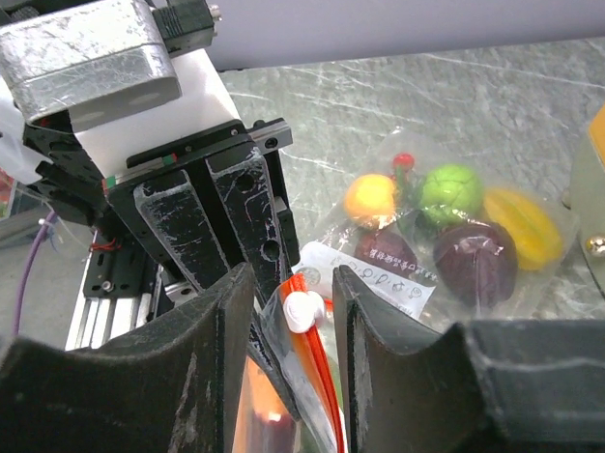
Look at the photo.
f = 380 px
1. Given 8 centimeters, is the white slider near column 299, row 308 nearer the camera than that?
Nope.
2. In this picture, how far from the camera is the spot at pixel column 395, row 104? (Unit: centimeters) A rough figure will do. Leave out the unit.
52
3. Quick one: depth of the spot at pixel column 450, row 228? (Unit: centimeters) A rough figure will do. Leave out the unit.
36
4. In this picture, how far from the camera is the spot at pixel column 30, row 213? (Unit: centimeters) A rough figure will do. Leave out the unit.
97
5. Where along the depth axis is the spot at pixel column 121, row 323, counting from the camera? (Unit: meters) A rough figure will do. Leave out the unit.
0.43
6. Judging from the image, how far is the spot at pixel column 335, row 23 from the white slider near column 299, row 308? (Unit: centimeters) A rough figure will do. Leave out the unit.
52
